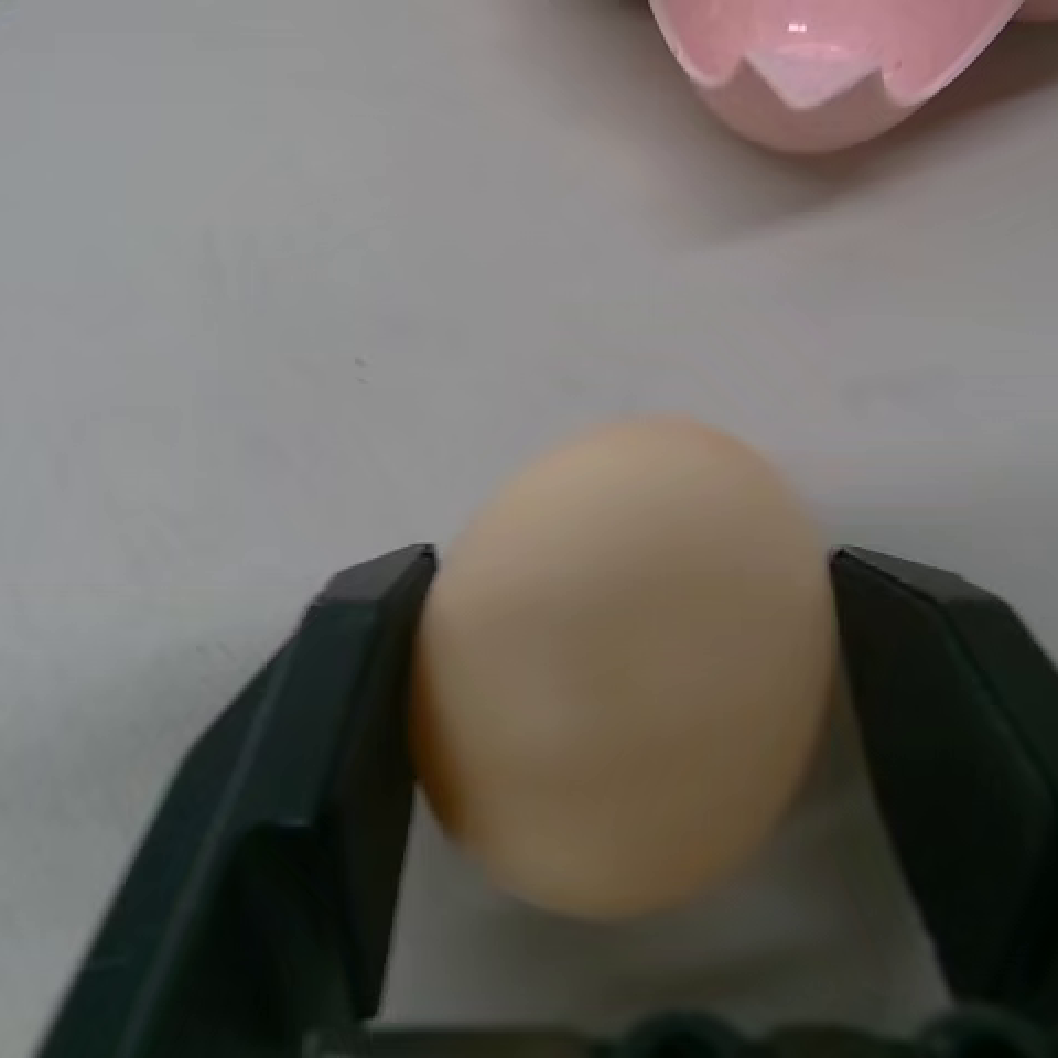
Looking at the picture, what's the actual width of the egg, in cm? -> Around 4.0 cm
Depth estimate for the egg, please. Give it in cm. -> Around 7.9 cm
